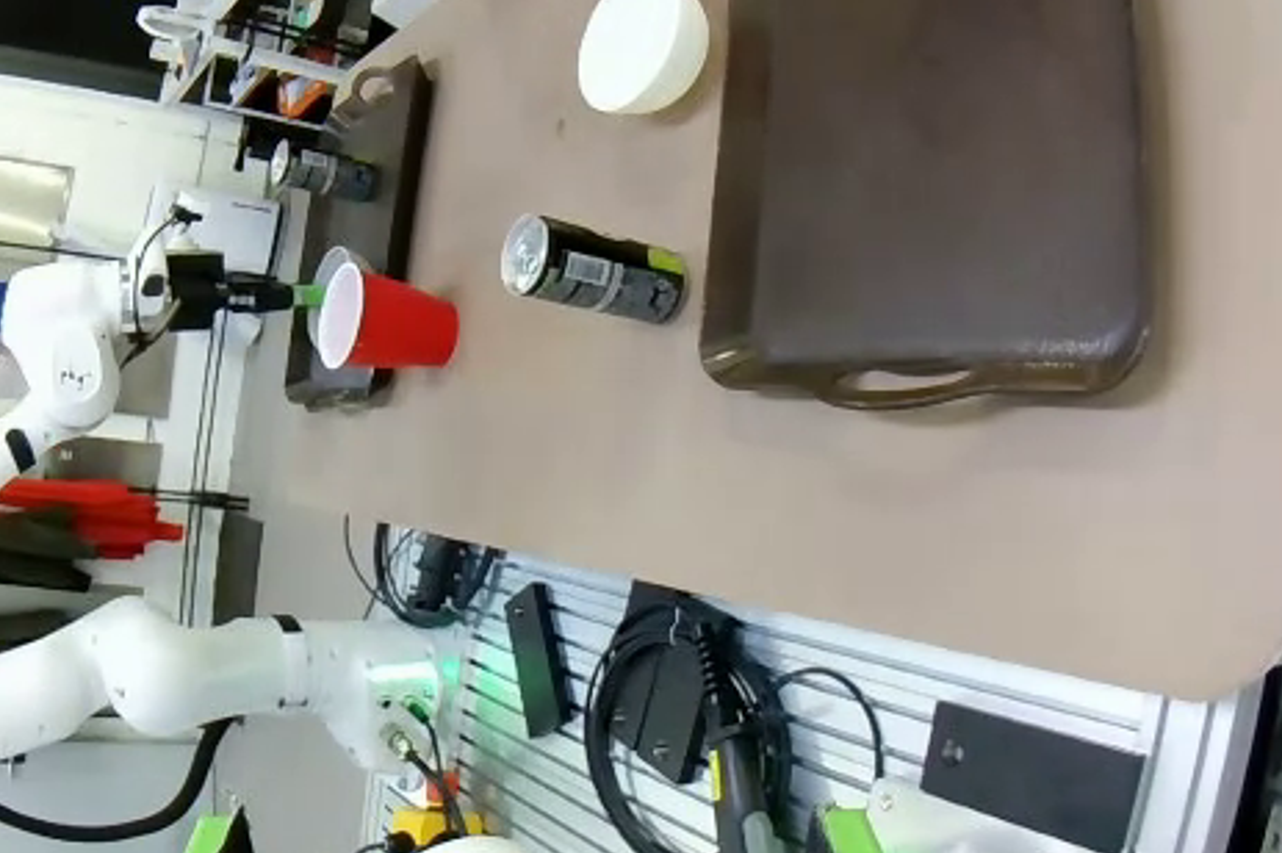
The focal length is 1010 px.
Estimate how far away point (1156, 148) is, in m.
0.365
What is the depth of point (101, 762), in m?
4.315
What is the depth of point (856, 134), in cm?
51.8
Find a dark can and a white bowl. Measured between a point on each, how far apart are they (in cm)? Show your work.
Dark can: pixel (555, 261), depth ≈ 58.7 cm
White bowl: pixel (643, 51), depth ≈ 61.5 cm
Offset across the image ≈ 17.3 cm
Depth offset = 61.5 − 58.7 = 2.8 cm
Distance = √(offset across the image² + depth offset²) = √(17.3² + 2.8²) = 17.5 cm
